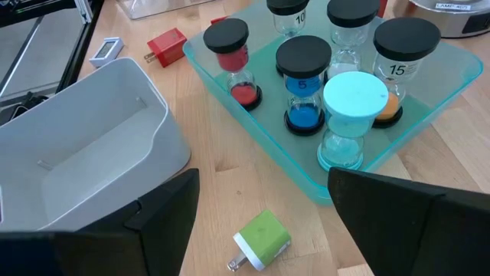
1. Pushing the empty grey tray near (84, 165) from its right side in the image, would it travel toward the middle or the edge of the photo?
the edge
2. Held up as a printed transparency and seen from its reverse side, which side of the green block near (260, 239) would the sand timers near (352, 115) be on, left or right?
left
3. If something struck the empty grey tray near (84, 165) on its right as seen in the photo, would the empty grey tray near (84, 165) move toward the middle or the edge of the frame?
the edge
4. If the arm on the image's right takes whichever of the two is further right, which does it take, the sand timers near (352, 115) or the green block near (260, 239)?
the sand timers
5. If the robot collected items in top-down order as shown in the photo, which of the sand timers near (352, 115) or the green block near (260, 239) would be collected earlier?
the sand timers
